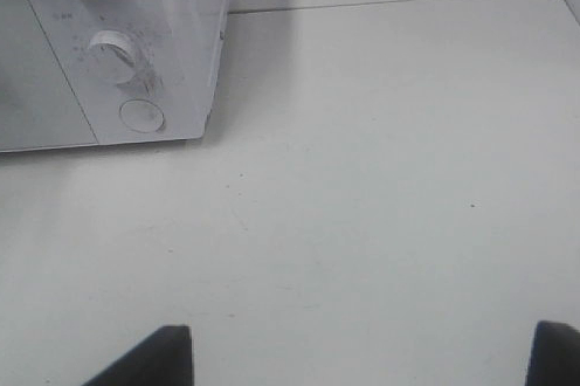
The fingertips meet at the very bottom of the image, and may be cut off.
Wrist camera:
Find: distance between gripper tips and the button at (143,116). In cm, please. 44.1
